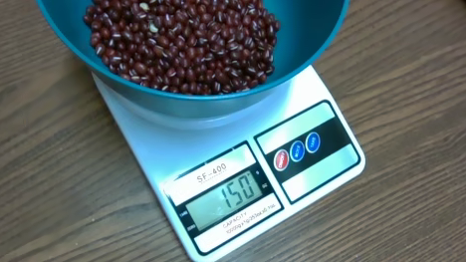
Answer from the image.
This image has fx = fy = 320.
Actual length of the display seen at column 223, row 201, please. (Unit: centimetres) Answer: 5 centimetres.
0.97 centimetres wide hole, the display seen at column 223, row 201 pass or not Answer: No.
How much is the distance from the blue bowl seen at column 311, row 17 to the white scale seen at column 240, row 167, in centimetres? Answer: 11 centimetres.
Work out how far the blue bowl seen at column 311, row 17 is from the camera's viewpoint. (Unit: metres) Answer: 0.20 metres.
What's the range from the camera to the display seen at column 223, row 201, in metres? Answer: 0.22 metres.
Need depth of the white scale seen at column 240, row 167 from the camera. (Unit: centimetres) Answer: 23 centimetres.
